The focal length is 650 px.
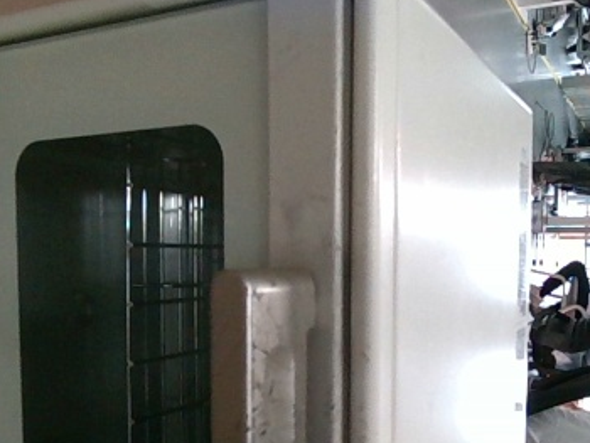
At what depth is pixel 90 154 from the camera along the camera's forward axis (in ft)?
0.811

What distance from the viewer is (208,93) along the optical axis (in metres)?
0.191

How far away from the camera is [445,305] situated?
20.9 centimetres

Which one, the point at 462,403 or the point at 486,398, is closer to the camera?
the point at 462,403

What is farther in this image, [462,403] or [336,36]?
[462,403]

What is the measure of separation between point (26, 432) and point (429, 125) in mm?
189

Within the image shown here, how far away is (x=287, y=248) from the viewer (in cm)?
17.2

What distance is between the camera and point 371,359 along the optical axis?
163 millimetres

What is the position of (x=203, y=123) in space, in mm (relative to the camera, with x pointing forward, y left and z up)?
(192, 26, 27)

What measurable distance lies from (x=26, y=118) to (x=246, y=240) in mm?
105

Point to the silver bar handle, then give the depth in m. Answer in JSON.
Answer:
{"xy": [263, 376], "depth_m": 0.150}

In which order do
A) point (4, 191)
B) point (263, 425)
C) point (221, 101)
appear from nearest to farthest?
point (263, 425) < point (221, 101) < point (4, 191)

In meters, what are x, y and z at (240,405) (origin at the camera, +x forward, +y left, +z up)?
(0.145, 0.012, -0.042)

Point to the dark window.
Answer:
(122, 376)

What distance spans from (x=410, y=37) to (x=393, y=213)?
0.050 metres

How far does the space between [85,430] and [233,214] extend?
0.142 m

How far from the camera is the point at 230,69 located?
0.614 ft

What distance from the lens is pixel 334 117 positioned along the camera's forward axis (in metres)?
0.167

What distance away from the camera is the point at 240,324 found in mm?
148
